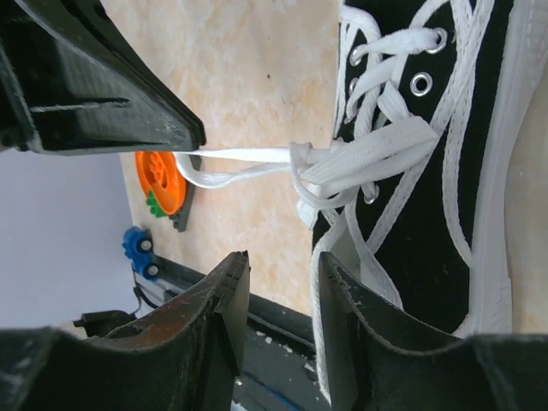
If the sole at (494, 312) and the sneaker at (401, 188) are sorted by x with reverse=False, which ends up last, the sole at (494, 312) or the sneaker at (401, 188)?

The sole.

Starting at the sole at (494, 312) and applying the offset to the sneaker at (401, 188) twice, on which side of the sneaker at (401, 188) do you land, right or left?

Left.

